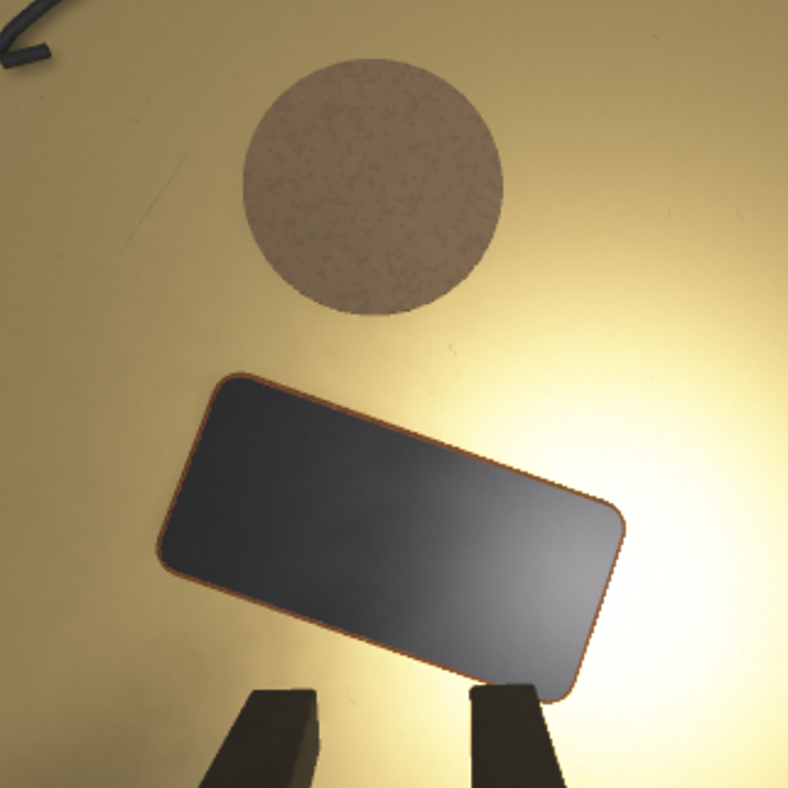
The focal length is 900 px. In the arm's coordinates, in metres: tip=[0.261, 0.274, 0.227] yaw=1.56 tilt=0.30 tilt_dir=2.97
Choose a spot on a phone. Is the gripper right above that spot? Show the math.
Phone: pixel (391, 536)
Spot straight below the gripper: (410, 547)
Gap right in the picture ~ -0.006 m
Gap up in the picture ~ 0.004 m
Picture right, in the arm's axes = (cos(yaw), sin(yaw)) = (cos(1.56), sin(1.56)) = (0.011, 1.000)
Picture up, in the arm's axes = (-sin(yaw), cos(yaw)) = (-1.000, 0.011)
Move = gap right * picture right + gap up * picture up = -0.006 * (0.011, 1.000) + 0.004 * (-1.000, 0.011) = (-0.004, -0.006) m
Goal = tip + move = (0.261, 0.274) + (-0.004, -0.006) = (0.257, 0.268) m
Length of the move = sqrt((-0.004)**2 + (-0.006)**2) = 0.007 m
Lined up (within 0.02 m)? 0.007 < 0.02, so yes
